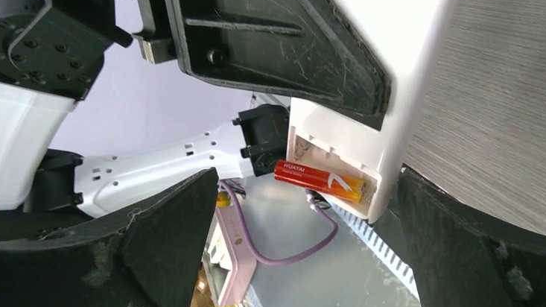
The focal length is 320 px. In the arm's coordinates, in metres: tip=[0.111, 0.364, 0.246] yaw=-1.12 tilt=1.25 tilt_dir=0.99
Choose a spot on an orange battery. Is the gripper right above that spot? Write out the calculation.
Orange battery: pixel (318, 180)
Going straight down, the gripper lands at: (534, 174)
Gap right in the picture ≈ 0.004 m
Gap up in the picture ≈ 0.000 m
Picture right, in the arm's axes = (cos(yaw), sin(yaw)) = (cos(-1.12), sin(-1.12)) = (0.436, -0.900)
Picture up, in the arm's axes = (-sin(yaw), cos(yaw)) = (0.900, 0.436)
Move = gap right * picture right + gap up * picture up = 0.004 * (0.436, -0.900) + 0.000 * (0.900, 0.436) = (0.002, -0.004) m
Goal = tip + move = (0.111, 0.364) + (0.002, -0.004) = (0.113, 0.360) m
Length of the move = sqrt(0.002^2 + (-0.004)^2) = 0.004 m
Lined up (within 0.02 m)? 0.004 < 0.02, so yes
